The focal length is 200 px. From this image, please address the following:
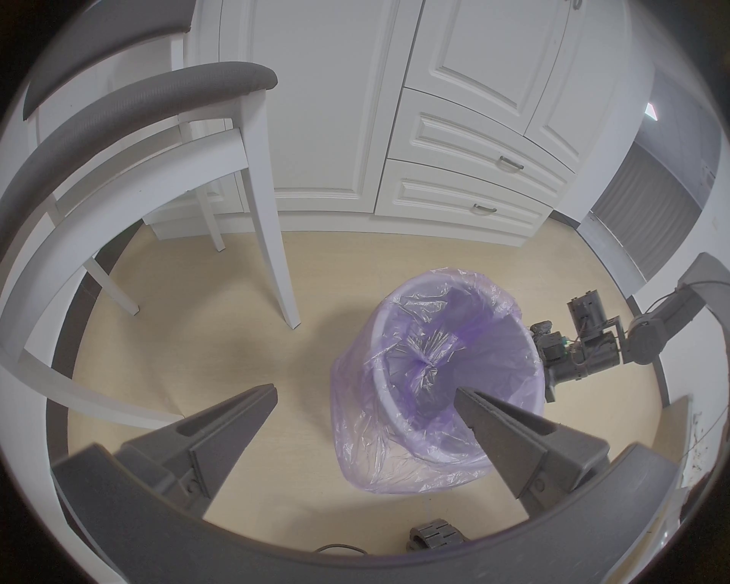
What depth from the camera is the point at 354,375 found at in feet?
0.627

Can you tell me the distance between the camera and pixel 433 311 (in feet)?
0.809

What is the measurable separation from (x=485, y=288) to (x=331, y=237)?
1.651 feet

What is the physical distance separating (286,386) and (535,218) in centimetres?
108.4

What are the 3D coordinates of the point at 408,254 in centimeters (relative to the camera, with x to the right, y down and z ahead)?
(14.5, -12.7, 63.8)

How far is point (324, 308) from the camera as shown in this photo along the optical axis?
47.3cm

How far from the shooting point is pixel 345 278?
53.9 cm

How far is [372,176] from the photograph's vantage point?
49.6 cm

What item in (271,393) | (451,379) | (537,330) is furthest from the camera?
(537,330)

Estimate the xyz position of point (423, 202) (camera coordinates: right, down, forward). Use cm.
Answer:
(18.7, -29.0, 58.0)

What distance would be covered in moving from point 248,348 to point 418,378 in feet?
1.161

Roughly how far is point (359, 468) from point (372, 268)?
19.44 inches

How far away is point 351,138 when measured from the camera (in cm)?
40.2

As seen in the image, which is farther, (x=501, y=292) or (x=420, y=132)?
(x=420, y=132)

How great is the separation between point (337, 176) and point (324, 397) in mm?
535

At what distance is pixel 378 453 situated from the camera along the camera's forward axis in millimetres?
143

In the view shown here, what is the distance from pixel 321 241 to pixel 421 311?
466 millimetres

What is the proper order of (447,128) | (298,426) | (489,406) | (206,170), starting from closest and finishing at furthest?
(489,406)
(206,170)
(298,426)
(447,128)

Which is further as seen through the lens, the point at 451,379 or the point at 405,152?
the point at 405,152

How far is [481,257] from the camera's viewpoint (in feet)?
2.316

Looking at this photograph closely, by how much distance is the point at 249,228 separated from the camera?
576 millimetres

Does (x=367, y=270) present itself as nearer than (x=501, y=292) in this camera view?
No

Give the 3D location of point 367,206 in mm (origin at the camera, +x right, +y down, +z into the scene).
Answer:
(10, -266, 575)
